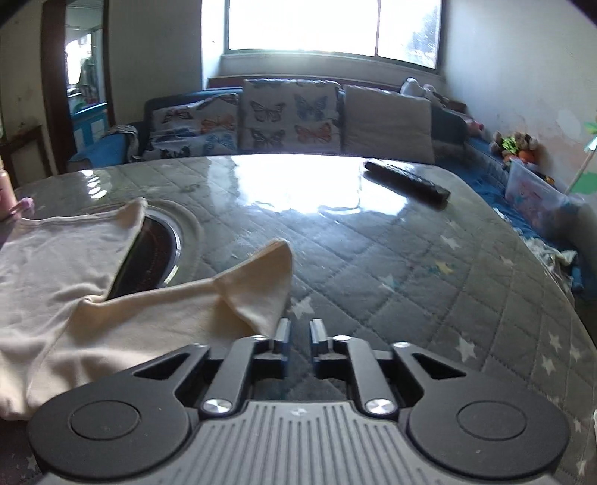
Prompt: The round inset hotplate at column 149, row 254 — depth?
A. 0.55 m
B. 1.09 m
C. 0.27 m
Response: C. 0.27 m

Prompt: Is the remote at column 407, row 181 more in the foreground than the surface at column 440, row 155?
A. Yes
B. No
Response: A. Yes

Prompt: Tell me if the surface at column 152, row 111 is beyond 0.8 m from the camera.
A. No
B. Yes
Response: B. Yes

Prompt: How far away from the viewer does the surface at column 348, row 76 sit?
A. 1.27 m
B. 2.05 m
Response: B. 2.05 m

